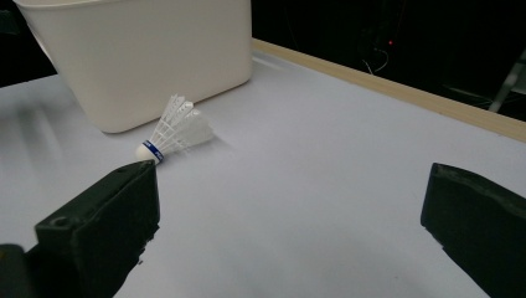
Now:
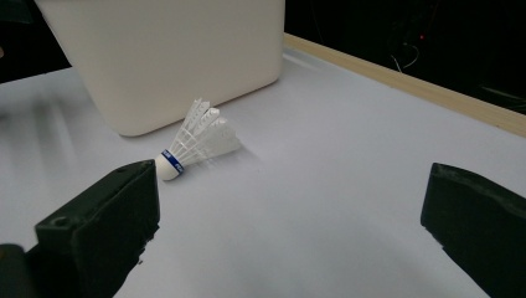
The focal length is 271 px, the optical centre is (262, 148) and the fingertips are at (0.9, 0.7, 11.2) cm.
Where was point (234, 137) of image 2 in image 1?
[208, 127]
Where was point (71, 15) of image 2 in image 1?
[60, 22]
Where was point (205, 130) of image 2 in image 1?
[181, 121]
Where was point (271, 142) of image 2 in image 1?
[243, 132]
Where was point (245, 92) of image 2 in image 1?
[219, 91]
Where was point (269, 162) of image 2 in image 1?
[245, 152]
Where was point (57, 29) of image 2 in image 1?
[46, 36]
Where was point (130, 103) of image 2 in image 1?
[113, 101]
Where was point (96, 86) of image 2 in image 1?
[80, 86]
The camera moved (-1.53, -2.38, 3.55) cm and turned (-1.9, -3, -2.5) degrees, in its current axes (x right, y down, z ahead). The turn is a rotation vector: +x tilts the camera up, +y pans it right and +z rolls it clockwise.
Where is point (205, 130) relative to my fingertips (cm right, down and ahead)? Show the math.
Same point in image 1: (181, 121)
Lens distortion: small
Corrected for the turn = (181, 121) rotated by (1.9, 3, 2.5) degrees = (197, 109)
Disparity in y = 109 - 130 = -21 px
Pixels from centre = 109 - 148 = -39 px
Depth = (focal length * move down - pixels from centre * move ahead) / disparity = (271 * (-2.38) - (-39) * 3.55) / (-21) = (-644.98 - (-138.45)) / (-21) = -506.53 / (-21) = 24.1 cm
Right of the camera = (x - centre x) * depth / focal length = (205 - 262) * 24.1 / 271 = -5.1 cm
Down from the camera = (y - centre y) * depth / focal length = (130 - 148) * 24.1 / 271 = -1.6 cm
Offset = (right, down, depth) - fingertips = (-5.1, -1.6, 24.1) - (0.9, 0.7, 11.2) = (-6.0, -2.3, 12.9) cm
Would closing now pinch that exact spot? no
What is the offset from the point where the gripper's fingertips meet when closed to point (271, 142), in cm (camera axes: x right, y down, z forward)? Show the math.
Same point in image 1: (243, 132)
Lens distortion: small
Corrected for the turn = (243, 132) rotated by (1.9, 3, 2.5) degrees = (258, 123)
Disparity in y = 123 - 142 = -19 px
Pixels from centre = 123 - 148 = -25 px
Depth = (focal length * move down - pixels from centre * move ahead) / disparity = (271 * (-2.38) - (-25) * 3.55) / (-19) = (-644.98 - (-88.75)) / (-19) = -556.23 / (-19) = 29.3 cm
Right of the camera = (x - centre x) * depth / focal length = (271 - 262) * 29.3 / 271 = 1.0 cm
Down from the camera = (y - centre y) * depth / focal length = (142 - 148) * 29.3 / 271 = -0.6 cm
Offset = (right, down, depth) - fingertips = (1.0, -0.6, 29.3) - (0.9, 0.7, 11.2) = (0.1, -1.3, 18.1) cm
Would closing now pinch that exact spot? no
